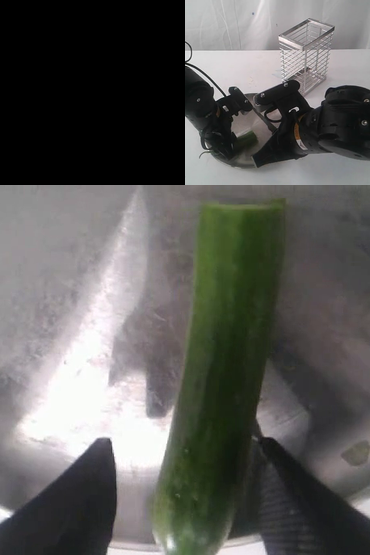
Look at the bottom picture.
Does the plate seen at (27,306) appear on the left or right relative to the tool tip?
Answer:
To grasp the plate seen at (27,306), the jaws have to slide left.
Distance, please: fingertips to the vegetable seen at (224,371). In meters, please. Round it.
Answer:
Distance from the fingertips to the vegetable seen at (224,371): 0.04 m.
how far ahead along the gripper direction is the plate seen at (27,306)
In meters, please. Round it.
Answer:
The forward offset of the plate seen at (27,306) from the gripper's fingertips along the tool axis is 0.05 m.
